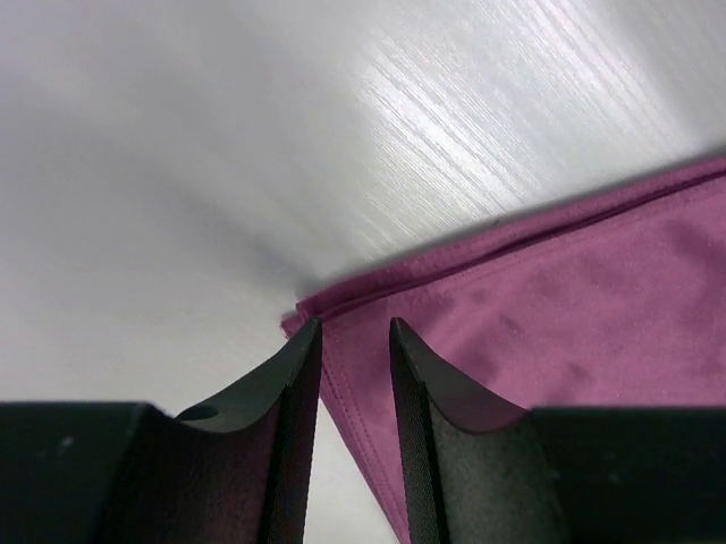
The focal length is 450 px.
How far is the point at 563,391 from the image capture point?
0.647ft

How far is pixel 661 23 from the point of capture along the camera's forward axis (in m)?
0.135

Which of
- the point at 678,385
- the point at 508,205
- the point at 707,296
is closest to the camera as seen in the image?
the point at 508,205

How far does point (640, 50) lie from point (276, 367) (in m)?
0.145

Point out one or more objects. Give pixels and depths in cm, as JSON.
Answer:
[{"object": "napkin", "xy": [567, 306], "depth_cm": 17.7}]

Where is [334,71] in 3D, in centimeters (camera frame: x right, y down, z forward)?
(-0.9, -6.1, 13.4)

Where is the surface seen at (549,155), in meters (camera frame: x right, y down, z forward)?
(0.063, -0.041, 0.151)

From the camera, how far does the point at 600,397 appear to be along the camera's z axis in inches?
7.91

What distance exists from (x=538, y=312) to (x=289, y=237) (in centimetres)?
10.2

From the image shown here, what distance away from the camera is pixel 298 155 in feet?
0.474

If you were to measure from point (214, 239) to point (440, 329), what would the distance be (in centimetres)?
9.2

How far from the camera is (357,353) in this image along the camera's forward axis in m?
0.179

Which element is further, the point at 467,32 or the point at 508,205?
the point at 508,205

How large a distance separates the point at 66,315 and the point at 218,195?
76mm

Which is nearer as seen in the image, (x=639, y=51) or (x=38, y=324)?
(x=639, y=51)

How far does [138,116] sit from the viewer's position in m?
0.135

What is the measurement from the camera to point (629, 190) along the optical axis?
0.516 feet

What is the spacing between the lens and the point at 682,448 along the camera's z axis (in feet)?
0.105
